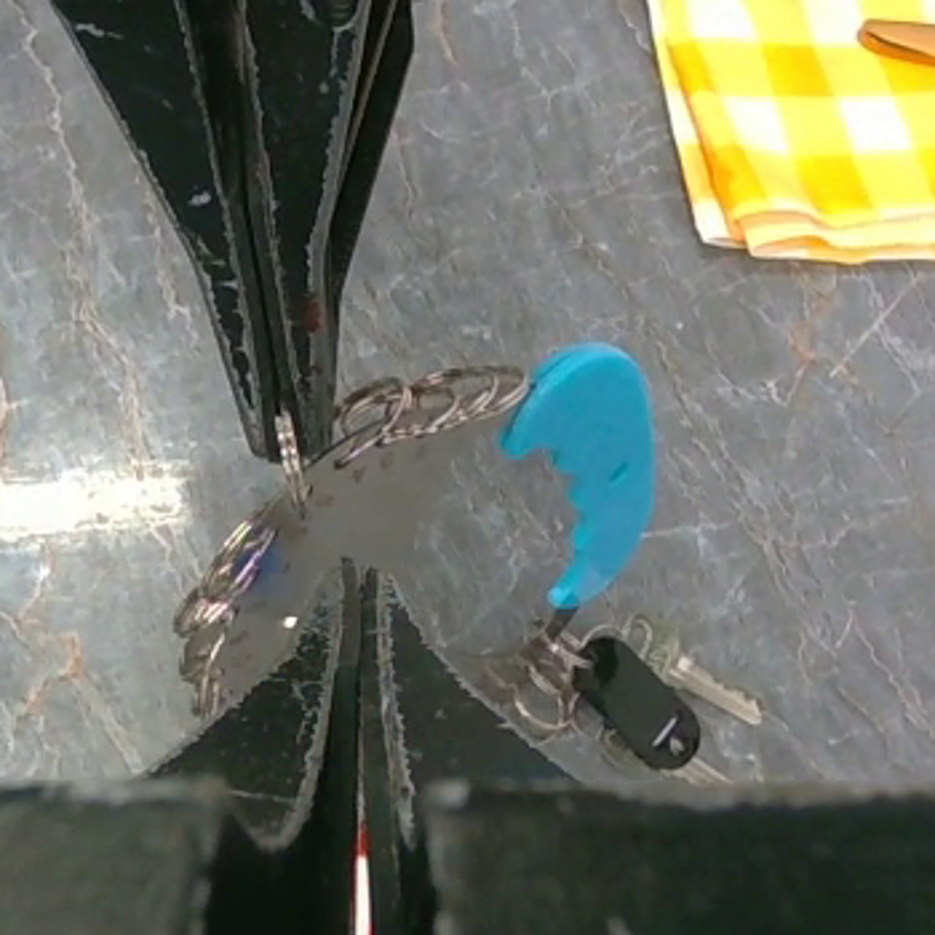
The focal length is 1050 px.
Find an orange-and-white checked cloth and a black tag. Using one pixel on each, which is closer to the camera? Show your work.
Orange-and-white checked cloth: at (824, 150), depth ≈ 39.0 cm
Black tag: at (623, 687), depth ≈ 32.3 cm
Comparison: 32.3 < 39.0
Closer to the camera: black tag
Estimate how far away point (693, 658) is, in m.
0.34
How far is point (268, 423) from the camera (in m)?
0.17
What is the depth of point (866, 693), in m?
0.34
